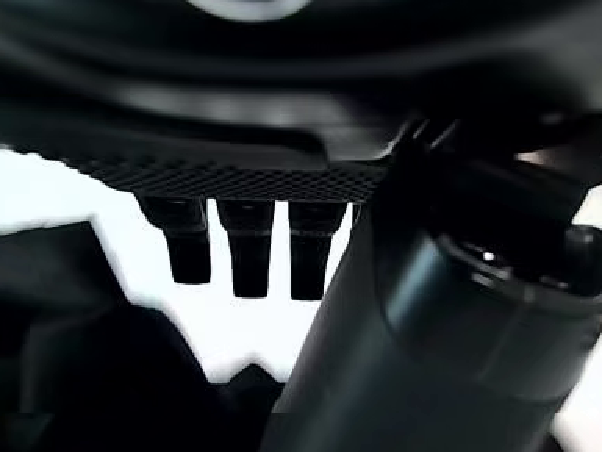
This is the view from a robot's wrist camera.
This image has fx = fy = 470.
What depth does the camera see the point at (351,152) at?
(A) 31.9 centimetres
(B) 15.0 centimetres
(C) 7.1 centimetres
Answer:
(C)
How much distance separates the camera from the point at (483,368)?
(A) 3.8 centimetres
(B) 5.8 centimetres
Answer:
(B)
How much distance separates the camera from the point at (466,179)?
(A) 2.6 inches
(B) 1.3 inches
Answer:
(A)
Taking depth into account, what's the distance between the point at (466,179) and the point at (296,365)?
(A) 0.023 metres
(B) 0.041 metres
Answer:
(B)
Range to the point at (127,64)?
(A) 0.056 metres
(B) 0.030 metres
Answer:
(A)
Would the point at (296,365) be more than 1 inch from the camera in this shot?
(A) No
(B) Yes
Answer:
(B)
